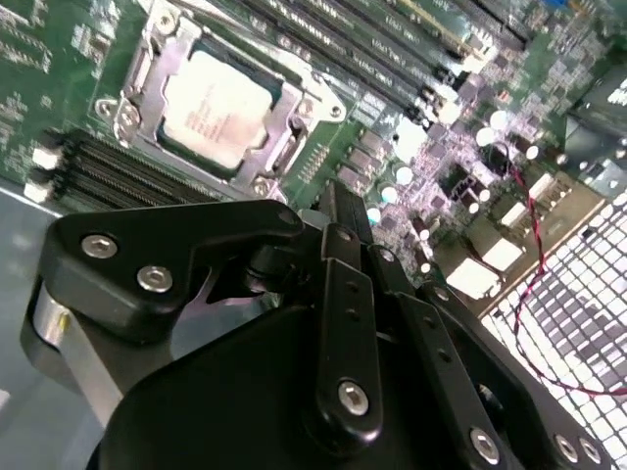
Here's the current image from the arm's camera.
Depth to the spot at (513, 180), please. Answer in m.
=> 0.203 metres
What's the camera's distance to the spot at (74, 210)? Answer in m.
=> 0.210 metres
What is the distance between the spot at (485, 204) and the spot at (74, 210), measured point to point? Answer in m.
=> 0.224 metres
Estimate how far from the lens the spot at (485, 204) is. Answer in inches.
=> 8.2 inches
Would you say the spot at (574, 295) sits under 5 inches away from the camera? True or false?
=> false
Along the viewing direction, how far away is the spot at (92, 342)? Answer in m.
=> 0.068 metres
